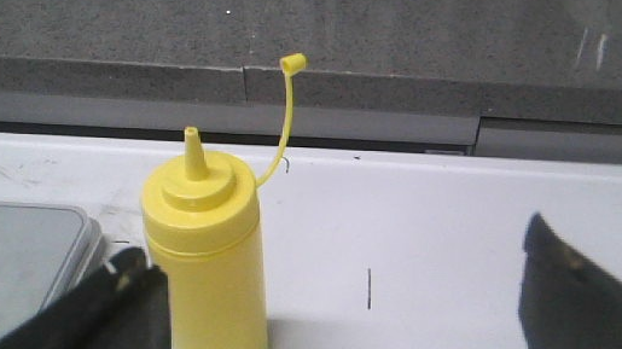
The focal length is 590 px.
(1) In which direction and by how much should the end effector translate sideways to align with the bottle, in cm?
Solution: Left 6.8 cm
(2) What's the remaining forward stroke to the bottle, in cm?
Solution: 16.5 cm
